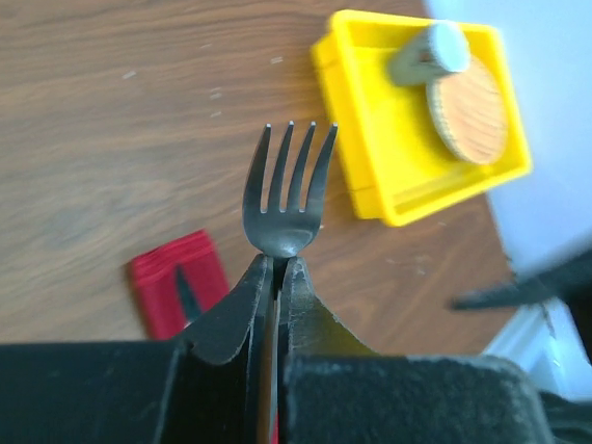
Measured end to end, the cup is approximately 11 centimetres.
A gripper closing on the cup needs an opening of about 6 centimetres.
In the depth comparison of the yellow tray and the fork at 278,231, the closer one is the fork.
